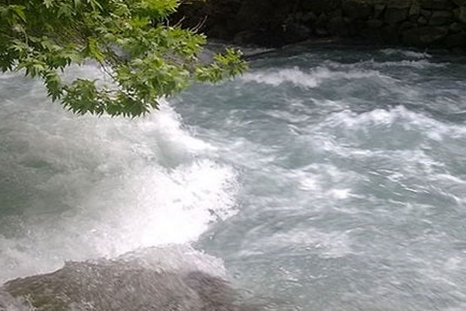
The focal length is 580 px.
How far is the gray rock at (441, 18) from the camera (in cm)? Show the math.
Edge pixels: (429, 18), (451, 18)
Real size ≈ 37.1 cm
Size in pixels = 451 - 429 = 22 px
Distance = focal length · real size / size in pixels = 580 · 37.1 / 22 = 978.1 cm
